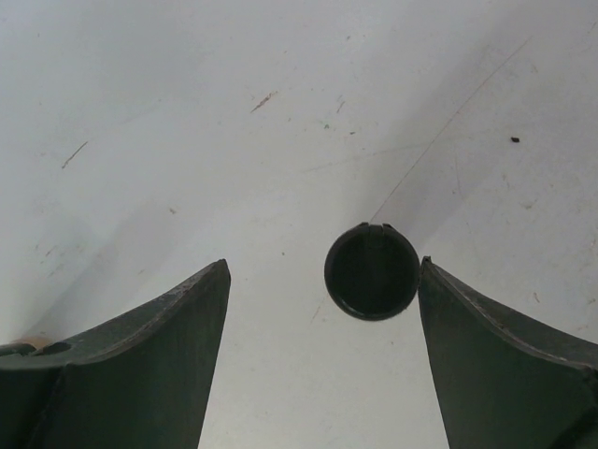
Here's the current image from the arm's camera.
the surface at 360,119 camera distance - 28.7 cm
proximity winner the surface at 130,36 vs the surface at 246,385 - the surface at 246,385
depth reading for the surface at 314,106 - 29.0 cm
the surface at 559,51 camera range - 28.2 cm
measured depth of the surface at 276,53 - 29.8 cm
